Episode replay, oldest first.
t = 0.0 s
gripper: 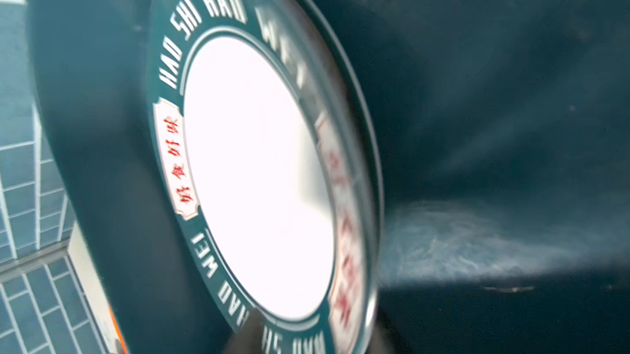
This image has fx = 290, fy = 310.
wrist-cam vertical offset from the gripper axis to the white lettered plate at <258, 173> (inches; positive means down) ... -0.5
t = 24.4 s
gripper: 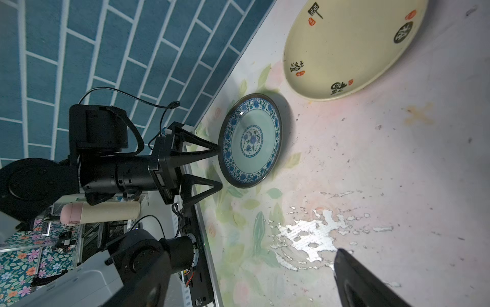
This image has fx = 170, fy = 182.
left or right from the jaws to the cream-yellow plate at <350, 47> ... right
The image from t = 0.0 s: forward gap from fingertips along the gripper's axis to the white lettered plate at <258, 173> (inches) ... 2.3
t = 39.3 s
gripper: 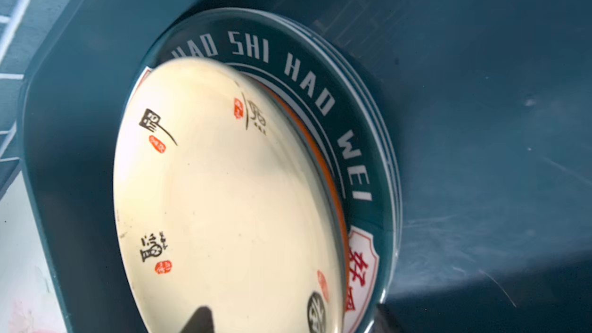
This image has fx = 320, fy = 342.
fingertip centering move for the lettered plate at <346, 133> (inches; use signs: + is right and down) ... [+1.0, -1.1]
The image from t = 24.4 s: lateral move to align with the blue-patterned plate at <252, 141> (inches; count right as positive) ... +0.3
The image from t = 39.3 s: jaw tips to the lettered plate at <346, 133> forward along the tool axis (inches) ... 2.2
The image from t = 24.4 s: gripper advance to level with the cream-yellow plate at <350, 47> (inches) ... 7.0
